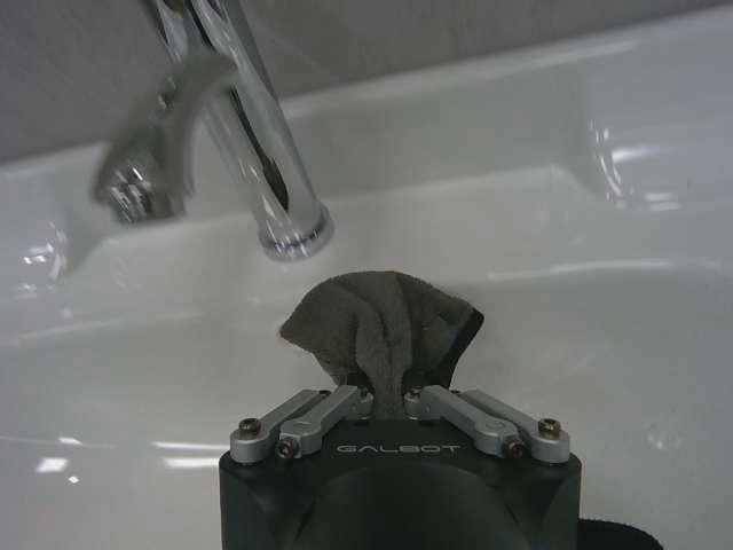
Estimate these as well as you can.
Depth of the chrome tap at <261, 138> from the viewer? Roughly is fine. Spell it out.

two hundred thirty-two millimetres

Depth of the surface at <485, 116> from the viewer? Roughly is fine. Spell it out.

two hundred seventy millimetres

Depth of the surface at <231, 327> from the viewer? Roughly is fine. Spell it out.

two hundred eighty-eight millimetres

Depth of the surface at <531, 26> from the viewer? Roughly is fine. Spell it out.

two hundred fifty-seven millimetres

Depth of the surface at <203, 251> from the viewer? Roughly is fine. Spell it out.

three hundred seven millimetres

